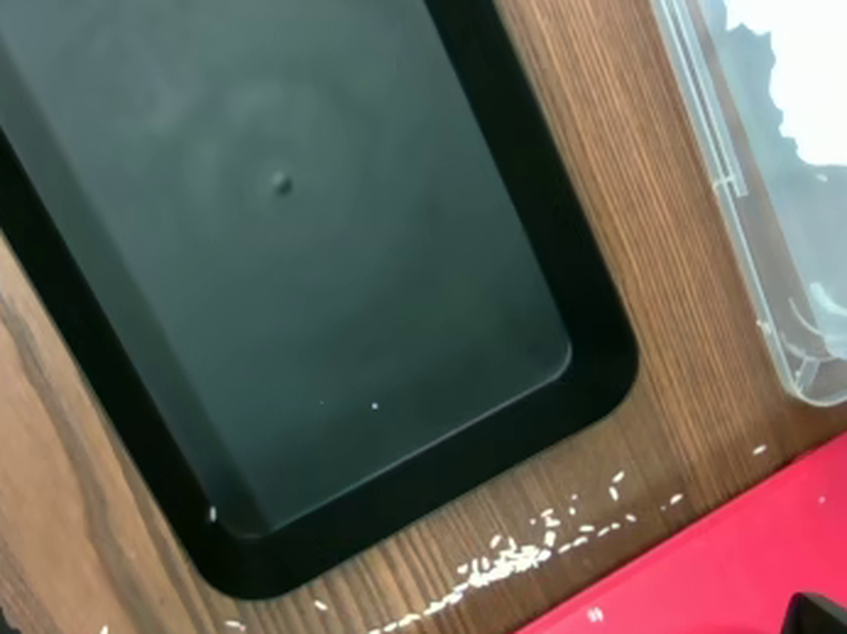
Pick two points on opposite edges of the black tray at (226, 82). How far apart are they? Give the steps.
Real span ≈ 20.8 cm
Edges: (29, 273), (498, 13)
Span in pixels = √((498 - 29)² + (273 - 13)²) = 536 px
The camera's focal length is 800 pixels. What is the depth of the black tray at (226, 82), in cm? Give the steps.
Depth = focal length × real span / span in pixels = 800 × 20.8 / 536 = 31.0 cm
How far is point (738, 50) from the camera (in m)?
0.331
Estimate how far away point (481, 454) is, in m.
0.341
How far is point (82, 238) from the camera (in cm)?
29.8
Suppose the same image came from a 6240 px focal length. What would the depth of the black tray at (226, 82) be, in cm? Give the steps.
Depth = focal length × real span / span in pixels = 6240 × 20.8 / 536 = 242.1 cm
